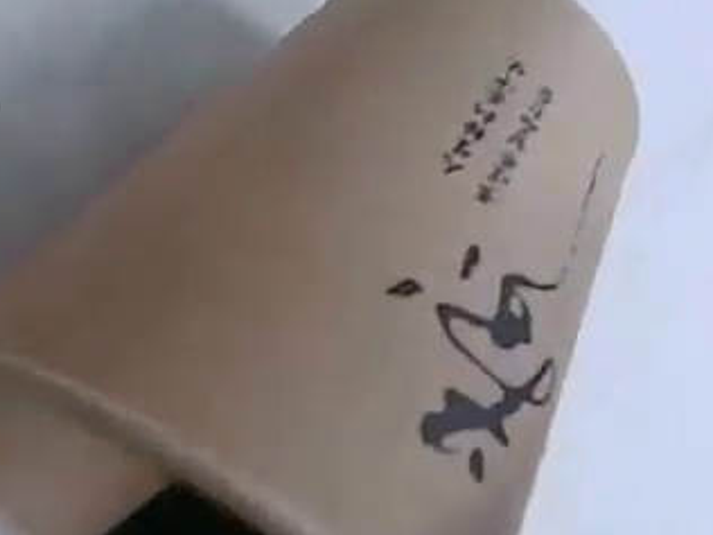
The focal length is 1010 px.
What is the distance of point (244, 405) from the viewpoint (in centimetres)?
9.2

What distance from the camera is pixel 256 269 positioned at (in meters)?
0.099

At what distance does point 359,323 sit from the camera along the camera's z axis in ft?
0.324

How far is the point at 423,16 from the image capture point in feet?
0.412

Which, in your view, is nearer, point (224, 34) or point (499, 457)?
point (499, 457)

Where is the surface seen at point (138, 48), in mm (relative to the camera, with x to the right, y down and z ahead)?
(-30, -30, 144)

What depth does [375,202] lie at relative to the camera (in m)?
0.106

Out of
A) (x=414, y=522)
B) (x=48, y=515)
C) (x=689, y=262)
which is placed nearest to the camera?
(x=414, y=522)

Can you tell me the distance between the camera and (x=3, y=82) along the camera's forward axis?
0.437 ft

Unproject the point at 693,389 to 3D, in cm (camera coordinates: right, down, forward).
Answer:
(7.6, 2.8, 22.4)

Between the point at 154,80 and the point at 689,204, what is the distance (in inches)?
5.11

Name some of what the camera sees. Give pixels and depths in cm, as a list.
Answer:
- tilted cup (323, 344): 9.7 cm

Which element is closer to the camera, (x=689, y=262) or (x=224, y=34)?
(x=224, y=34)

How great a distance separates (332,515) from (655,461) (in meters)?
0.145

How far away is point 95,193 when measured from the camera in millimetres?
143

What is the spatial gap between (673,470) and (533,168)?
0.415 ft

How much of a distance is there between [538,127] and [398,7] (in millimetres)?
24

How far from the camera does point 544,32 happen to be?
129 millimetres
